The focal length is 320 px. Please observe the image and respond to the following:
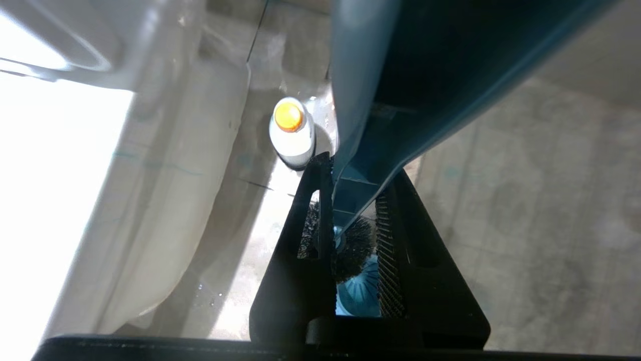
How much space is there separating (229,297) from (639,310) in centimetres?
76.5

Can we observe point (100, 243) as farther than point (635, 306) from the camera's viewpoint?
No

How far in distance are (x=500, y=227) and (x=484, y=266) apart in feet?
0.256

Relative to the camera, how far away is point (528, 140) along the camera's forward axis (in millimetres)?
604

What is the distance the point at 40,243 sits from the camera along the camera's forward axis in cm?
20.8

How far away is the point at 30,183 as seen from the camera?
0.208m

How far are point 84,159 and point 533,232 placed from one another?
2.229 feet

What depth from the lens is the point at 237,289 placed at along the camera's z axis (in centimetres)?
60.7

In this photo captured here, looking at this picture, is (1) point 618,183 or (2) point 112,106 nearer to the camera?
(2) point 112,106

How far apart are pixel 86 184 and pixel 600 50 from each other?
0.675 m

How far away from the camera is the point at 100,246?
232 mm

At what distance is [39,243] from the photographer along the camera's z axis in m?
0.208

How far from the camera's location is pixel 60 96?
0.680ft

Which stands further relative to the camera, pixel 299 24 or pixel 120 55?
pixel 299 24

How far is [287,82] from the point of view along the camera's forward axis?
63.2 centimetres

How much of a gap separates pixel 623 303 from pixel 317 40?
2.507 feet

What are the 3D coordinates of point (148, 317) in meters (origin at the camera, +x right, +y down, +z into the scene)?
(-0.326, 0.260, 0.603)

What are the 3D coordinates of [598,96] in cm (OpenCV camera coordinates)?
(52.2, -15.7, 59.5)

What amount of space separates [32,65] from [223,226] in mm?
447

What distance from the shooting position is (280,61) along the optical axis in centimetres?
63.5

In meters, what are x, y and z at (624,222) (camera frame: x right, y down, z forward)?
(0.574, 0.081, 0.598)
